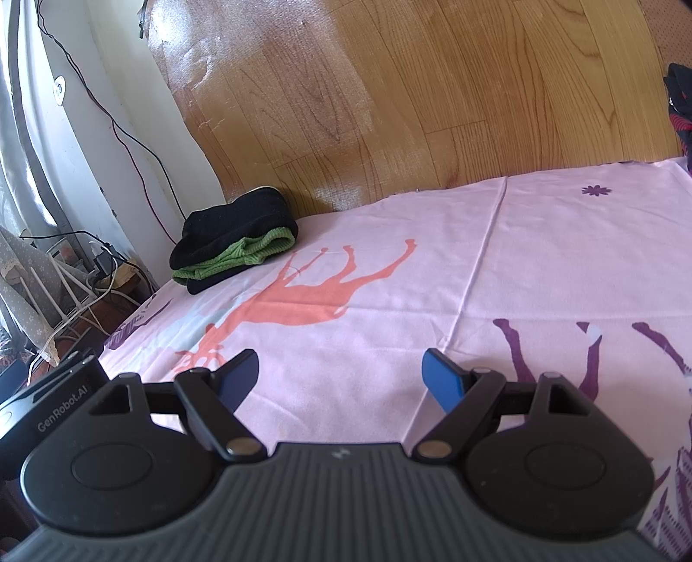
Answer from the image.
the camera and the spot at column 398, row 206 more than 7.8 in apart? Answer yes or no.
yes
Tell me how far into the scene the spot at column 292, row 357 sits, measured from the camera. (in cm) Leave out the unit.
21.0
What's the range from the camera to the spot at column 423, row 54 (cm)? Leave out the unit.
26.3
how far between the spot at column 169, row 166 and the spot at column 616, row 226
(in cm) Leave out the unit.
72.8
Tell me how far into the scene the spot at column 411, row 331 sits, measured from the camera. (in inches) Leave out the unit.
7.3
